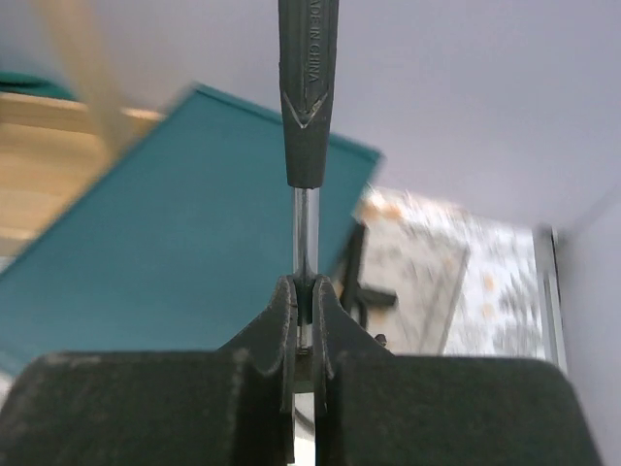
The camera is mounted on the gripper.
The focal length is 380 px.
The screwdriver located at (309, 87) appears at a camera distance of 95 millimetres.
As the crow flies, the surface at (605, 200) to the screwdriver located at (309, 87) is 572 millimetres.
The nearer to the camera, of the surface at (275, 343) and the surface at (9, 208), is the surface at (275, 343).
